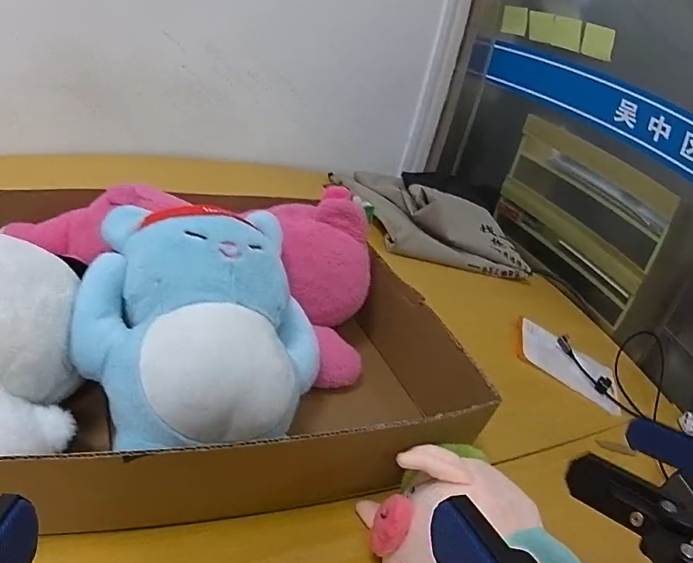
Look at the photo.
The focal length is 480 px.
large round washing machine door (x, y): Not in frame.
